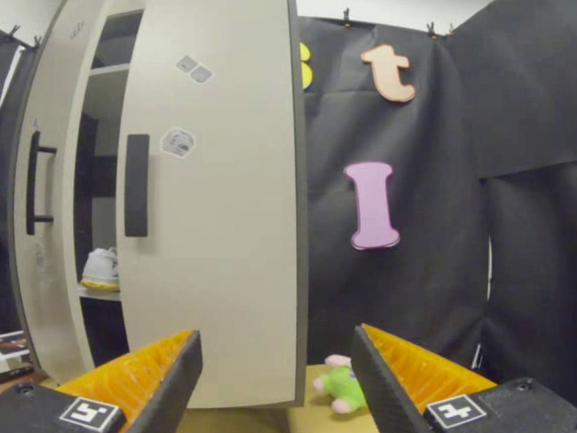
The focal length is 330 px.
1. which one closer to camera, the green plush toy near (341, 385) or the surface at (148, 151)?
The surface at (148, 151)
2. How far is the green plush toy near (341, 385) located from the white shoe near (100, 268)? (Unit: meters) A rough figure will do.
Around 0.57 meters
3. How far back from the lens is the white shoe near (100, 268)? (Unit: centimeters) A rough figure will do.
Around 41 centimeters
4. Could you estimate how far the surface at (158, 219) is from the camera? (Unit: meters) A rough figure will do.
Around 0.40 meters
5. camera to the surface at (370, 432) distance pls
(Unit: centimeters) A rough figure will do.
Around 44 centimeters
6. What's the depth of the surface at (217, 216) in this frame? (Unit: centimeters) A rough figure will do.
Around 42 centimeters
